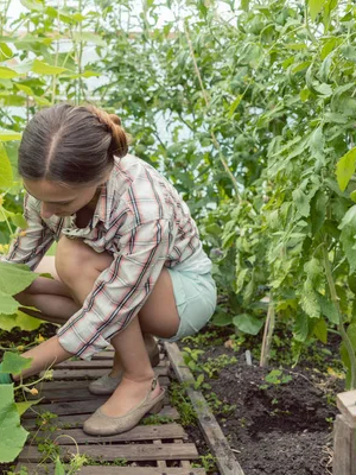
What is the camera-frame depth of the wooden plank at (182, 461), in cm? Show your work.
Edges: (181, 439), (182, 467)
True span across the line of sight ~ 8.0 cm
Span in pixels = sqrt((182 - 181)**2 + (467 - 439)**2) = 28 px
Focal length ~ 650 px
Distance = focal length * true span / span in pixels = 650 * 8.0 / 28 = 185.7 cm
